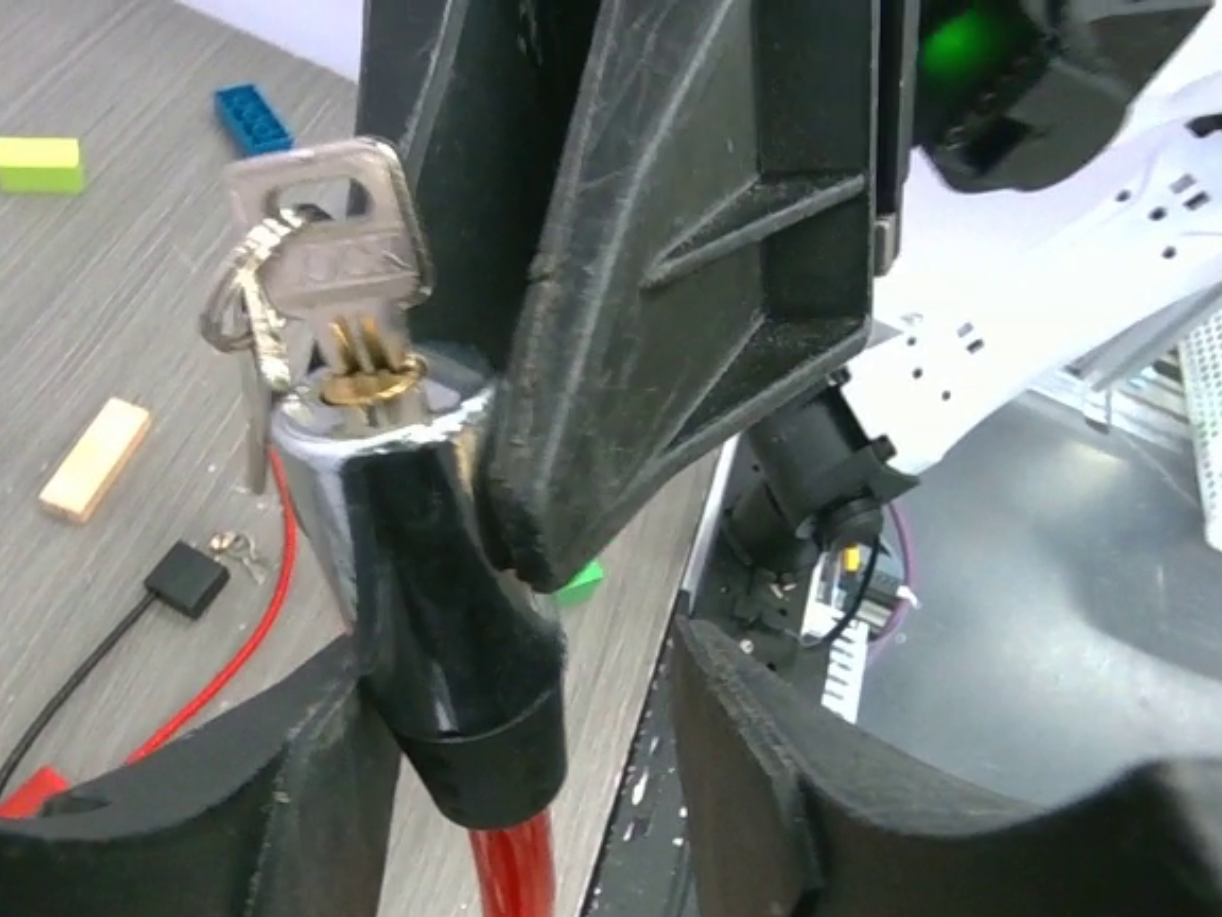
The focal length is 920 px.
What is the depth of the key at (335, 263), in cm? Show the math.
Real size: about 1.6 cm
Endpoints: (264, 284), (423, 239)
Size in the image = sqrt((423 - 264)^2 + (284 - 239)^2) = 165 px
Distance from the camera = focal length * real size / size in the image = 920 * 1.6 / 165 = 8.9 cm
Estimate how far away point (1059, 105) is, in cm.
21.7
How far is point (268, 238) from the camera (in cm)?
8.4
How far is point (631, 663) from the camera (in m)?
0.552
